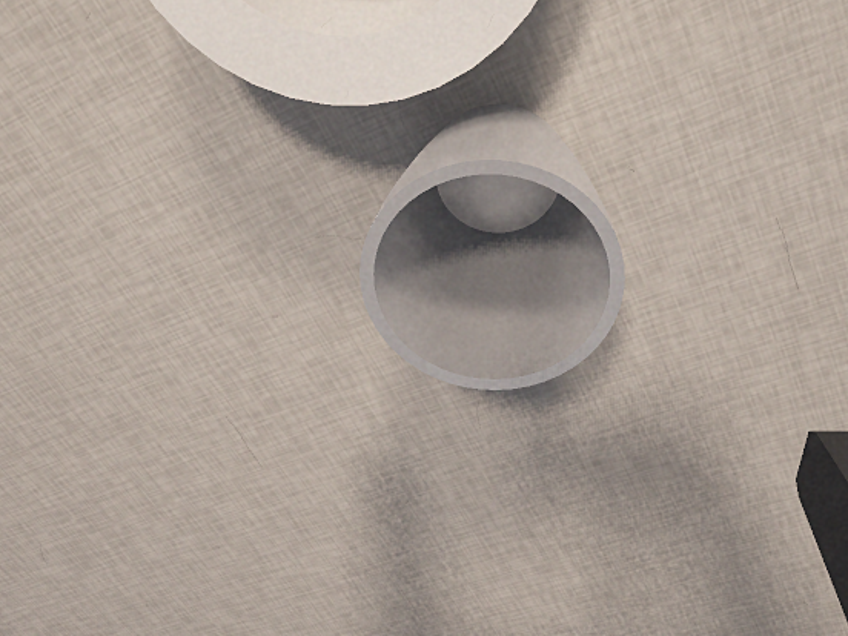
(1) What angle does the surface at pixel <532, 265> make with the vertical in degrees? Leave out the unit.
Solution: 10
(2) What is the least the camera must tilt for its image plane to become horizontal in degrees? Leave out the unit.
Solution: 33
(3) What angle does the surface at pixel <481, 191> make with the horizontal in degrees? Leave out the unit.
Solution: 0
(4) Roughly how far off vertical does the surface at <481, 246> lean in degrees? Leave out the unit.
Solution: 11
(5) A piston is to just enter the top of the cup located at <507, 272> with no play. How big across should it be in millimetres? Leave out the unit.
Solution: 58
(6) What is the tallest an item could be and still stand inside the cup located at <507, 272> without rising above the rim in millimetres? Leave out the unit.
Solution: 68
